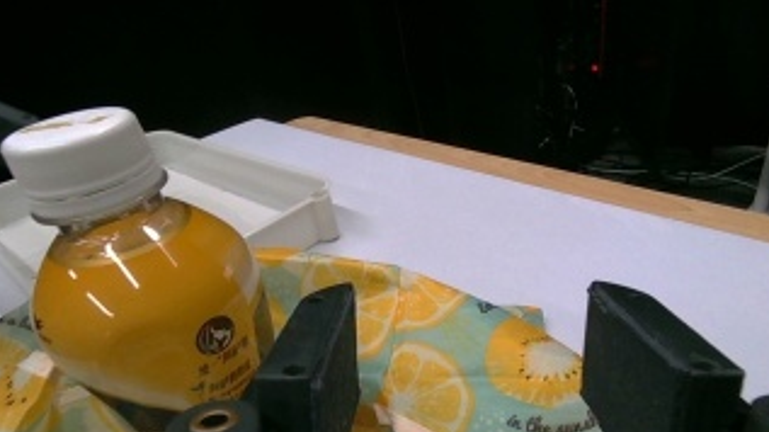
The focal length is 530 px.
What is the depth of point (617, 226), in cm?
37.4
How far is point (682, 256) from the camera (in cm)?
33.8
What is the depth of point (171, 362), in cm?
13.7
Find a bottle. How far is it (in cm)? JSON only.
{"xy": [149, 314], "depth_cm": 13.1}
